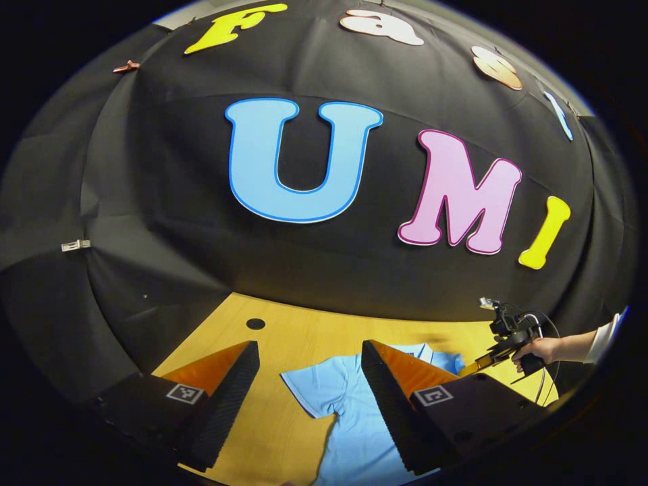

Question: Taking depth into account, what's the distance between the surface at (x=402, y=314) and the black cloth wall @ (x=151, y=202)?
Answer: The direct distance between the surface at (x=402, y=314) and the black cloth wall @ (x=151, y=202) works out to 0.836 m.

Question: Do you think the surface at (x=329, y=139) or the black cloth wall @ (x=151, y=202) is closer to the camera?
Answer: Comparing how far the surface at (x=329, y=139) and the black cloth wall @ (x=151, y=202) are from the camera, the nearer is the surface at (x=329, y=139).

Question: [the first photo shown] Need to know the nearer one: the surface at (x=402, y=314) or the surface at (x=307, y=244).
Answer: Depth-wise, of the surface at (x=402, y=314) and the surface at (x=307, y=244), the nearer is the surface at (x=307, y=244).

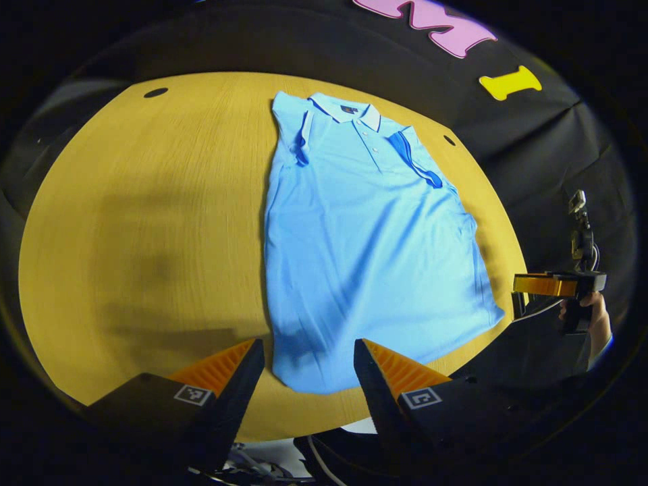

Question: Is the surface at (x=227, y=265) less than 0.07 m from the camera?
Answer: No.

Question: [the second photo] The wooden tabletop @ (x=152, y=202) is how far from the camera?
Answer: The z-distance from the camera to the wooden tabletop @ (x=152, y=202) is 0.162 m.

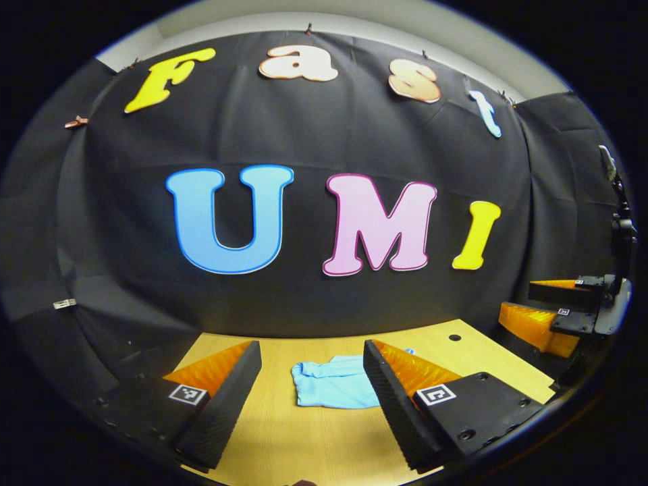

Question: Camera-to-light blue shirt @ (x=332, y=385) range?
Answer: In camera coordinates, the light blue shirt @ (x=332, y=385) has a depth of 0.456 m.

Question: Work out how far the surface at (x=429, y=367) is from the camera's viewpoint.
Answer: The surface at (x=429, y=367) is at a depth of 0.087 m.

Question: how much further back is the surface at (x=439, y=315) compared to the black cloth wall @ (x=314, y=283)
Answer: Compared with the black cloth wall @ (x=314, y=283), the surface at (x=439, y=315) is farther from the lens by 0.158 m.

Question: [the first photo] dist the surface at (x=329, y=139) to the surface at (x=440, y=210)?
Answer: The actual distance between the surface at (x=329, y=139) and the surface at (x=440, y=210) is close to 0.293 m.

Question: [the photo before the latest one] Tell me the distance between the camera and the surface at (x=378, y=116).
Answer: Measured from the camera, the surface at (x=378, y=116) is 0.390 m away.

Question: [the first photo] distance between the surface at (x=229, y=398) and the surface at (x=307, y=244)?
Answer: Measured point to point, the surface at (x=229, y=398) and the surface at (x=307, y=244) are 0.423 m apart.

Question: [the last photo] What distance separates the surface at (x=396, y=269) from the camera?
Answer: From the lens, the surface at (x=396, y=269) is about 0.614 m away.

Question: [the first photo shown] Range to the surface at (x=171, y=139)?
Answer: Along the camera's viewing axis, the surface at (x=171, y=139) is 0.375 m out.

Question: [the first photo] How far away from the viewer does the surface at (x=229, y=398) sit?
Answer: The depth of the surface at (x=229, y=398) is 0.071 m.

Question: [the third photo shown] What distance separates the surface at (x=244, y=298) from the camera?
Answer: In camera coordinates, the surface at (x=244, y=298) has a depth of 0.568 m.

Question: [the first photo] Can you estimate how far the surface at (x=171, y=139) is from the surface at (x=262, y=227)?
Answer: Taking depth into account, the surface at (x=262, y=227) and the surface at (x=171, y=139) are 0.364 m apart.

